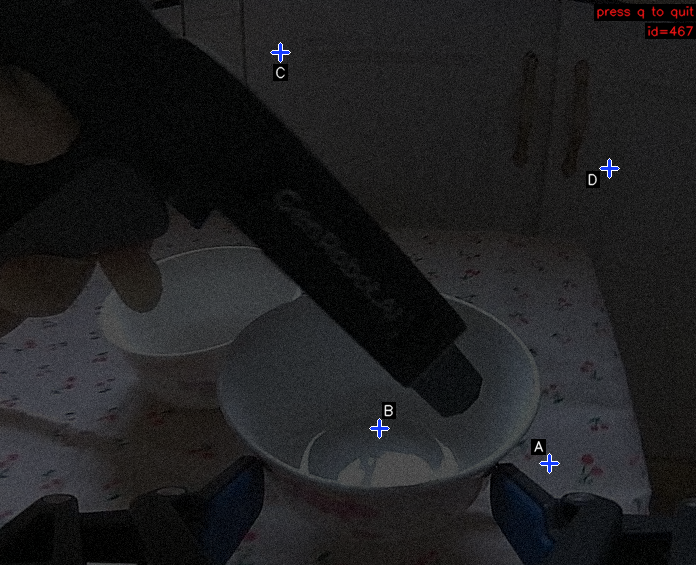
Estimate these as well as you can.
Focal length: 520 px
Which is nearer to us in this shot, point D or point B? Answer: It looks like point B is nearer.
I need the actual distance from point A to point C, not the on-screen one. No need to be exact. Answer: I get 58 centimetres.
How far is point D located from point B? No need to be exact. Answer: I get 54 centimetres.
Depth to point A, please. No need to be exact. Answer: Close to 22 centimetres.
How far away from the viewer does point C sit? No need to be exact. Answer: It's 62 centimetres away.
